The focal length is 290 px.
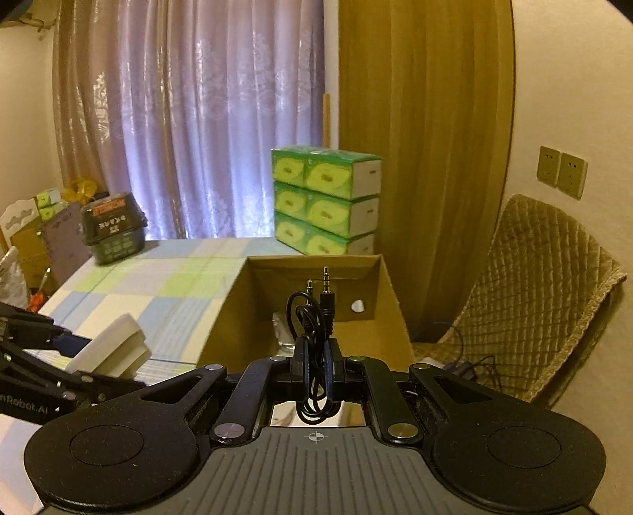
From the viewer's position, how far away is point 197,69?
1.22 metres

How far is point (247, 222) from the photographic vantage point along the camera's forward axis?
1.72m

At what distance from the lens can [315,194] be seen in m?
0.63

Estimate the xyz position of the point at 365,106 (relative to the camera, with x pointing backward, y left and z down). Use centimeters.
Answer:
(-63.9, -12.6, -41.1)

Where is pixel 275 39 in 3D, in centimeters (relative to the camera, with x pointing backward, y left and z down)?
(-116.2, 19.9, -119.6)

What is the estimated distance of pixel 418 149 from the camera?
69.2 centimetres

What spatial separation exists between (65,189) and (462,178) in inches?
74.42

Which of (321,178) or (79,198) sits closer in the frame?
(321,178)

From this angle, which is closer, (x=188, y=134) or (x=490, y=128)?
(x=490, y=128)

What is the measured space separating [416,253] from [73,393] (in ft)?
2.84

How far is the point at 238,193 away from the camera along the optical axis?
1.63 m

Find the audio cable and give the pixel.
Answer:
[315, 317]

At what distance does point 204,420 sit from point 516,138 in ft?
3.06

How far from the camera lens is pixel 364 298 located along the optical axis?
493mm

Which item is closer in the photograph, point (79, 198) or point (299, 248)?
point (299, 248)

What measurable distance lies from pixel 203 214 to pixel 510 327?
1621 millimetres

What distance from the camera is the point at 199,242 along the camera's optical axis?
2.668ft

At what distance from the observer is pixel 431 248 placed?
0.84 meters
